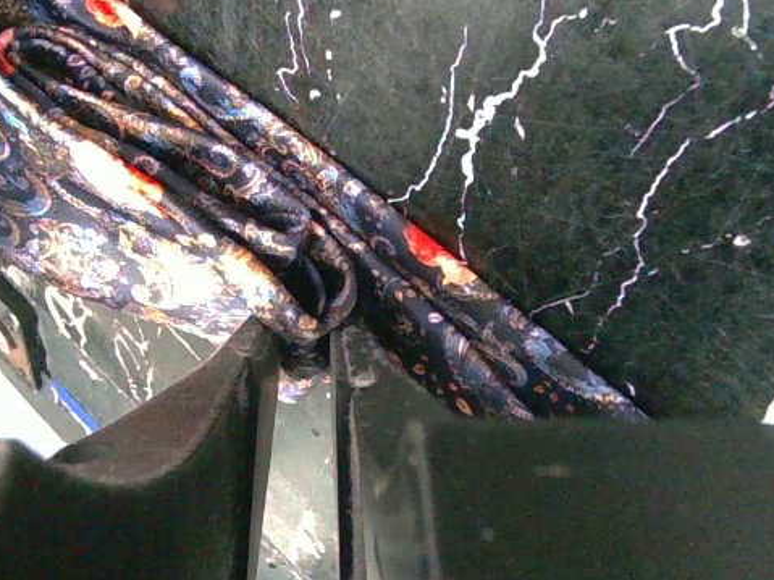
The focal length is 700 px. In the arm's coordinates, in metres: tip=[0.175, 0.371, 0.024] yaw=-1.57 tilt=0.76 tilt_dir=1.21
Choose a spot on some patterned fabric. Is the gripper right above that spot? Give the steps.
Patterned fabric: pixel (159, 199)
Spot straight below the gripper: (334, 298)
Error right in the picture ≈ -0.017 m
Error up in the picture ≈ 0.032 m
Picture right, in the arm's axes = (cos(yaw), sin(yaw)) = (cos(-1.57), sin(-1.57)) = (0.001, -1.000)
Picture up, in the arm's axes = (-sin(yaw), cos(yaw)) = (1.000, 0.001)
Move = error right · picture right + error up · picture up = -0.017 · (0.001, -1.000) + 0.032 · (1.000, 0.001) = (0.032, 0.017) m
Goal = tip + move = (0.175, 0.371) + (0.032, 0.017) = (0.207, 0.388) m
Length of the move = √(0.032² + 0.017²) = 0.036 m
Lined up (within 0.02 m)? 0.036 ≥ 0.02, so no
